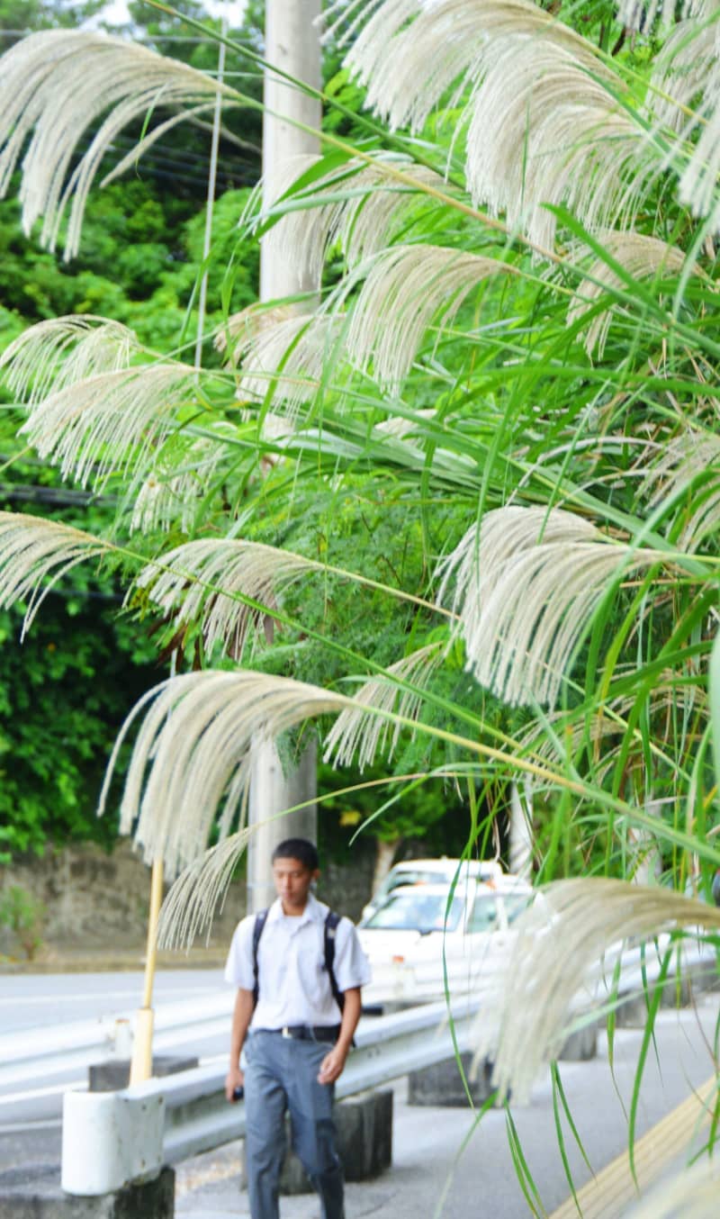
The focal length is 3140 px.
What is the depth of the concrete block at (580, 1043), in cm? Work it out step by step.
Edges: (560, 1051), (597, 1051)
Physical span ≈ 28.2 cm
Span in pixels = 597 − 560 = 37 px
Distance = focal length × physical span ÷ span in pixels = 3140 × 28.2 ÷ 37 = 2393.2 cm
